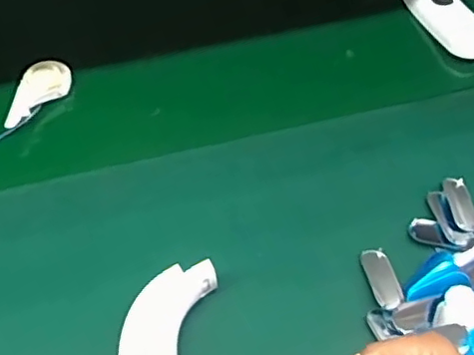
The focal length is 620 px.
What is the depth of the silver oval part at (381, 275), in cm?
52.7
